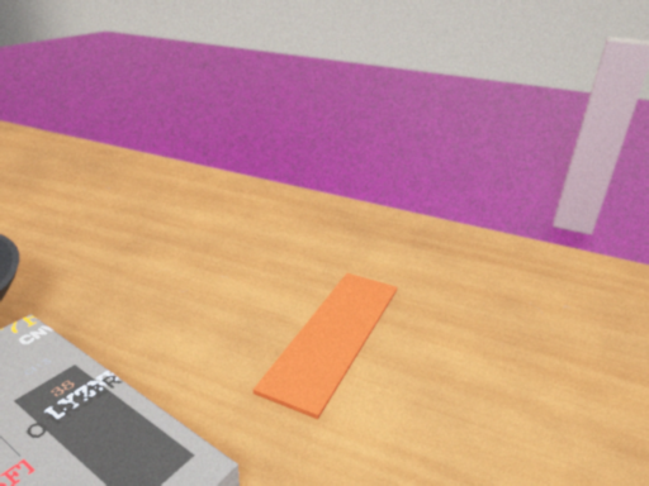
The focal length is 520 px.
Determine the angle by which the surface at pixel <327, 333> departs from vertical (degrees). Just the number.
90
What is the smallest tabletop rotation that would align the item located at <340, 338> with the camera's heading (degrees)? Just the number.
24
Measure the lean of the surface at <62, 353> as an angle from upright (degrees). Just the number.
90
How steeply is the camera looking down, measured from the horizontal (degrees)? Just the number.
30
